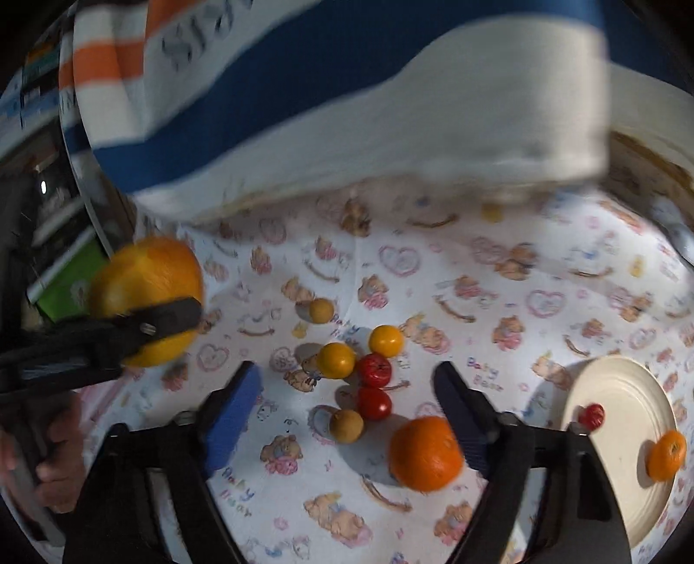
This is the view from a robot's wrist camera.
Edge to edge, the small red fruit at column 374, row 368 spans 2.4 centimetres.
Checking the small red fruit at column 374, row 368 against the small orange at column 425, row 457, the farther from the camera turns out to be the small red fruit.
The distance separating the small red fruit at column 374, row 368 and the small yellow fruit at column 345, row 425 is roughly 4.8 centimetres.
